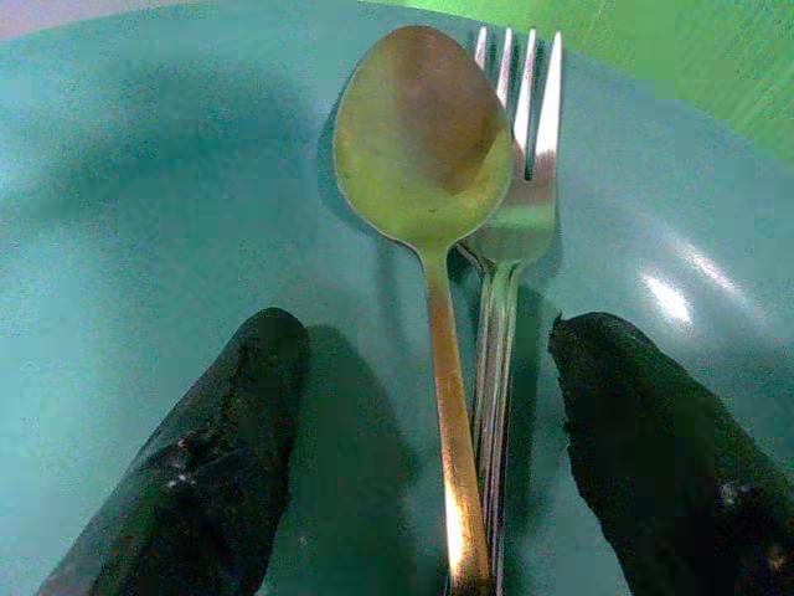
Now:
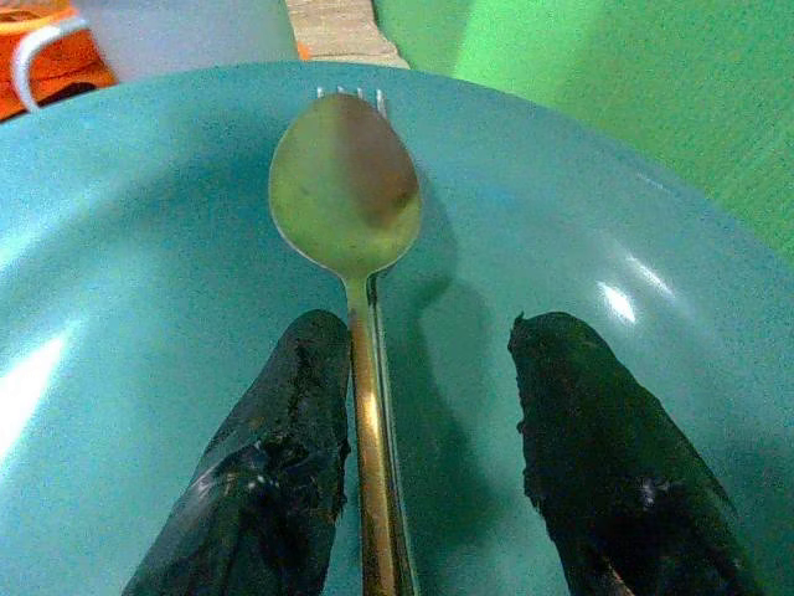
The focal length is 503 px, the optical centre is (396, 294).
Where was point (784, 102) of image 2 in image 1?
out of view
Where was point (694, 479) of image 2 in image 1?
on the gripper
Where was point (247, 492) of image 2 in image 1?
on the gripper
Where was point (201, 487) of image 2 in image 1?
on the gripper
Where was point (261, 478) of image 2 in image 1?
on the gripper
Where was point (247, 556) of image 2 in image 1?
on the gripper
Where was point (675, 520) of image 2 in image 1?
on the gripper
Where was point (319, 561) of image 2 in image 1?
on the gripper
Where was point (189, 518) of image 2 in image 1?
on the gripper
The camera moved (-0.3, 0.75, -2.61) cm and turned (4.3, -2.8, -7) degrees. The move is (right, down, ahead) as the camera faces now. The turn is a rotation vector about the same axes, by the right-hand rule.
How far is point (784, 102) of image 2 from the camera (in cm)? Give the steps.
Same point in image 1: out of view, so can't triangulate
Depth by eye ≈ 11.0 cm
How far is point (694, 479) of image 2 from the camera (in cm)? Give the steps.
Same point in image 1: it moves with the camera, so can't triangulate
Depth by eye ≈ 6.0 cm
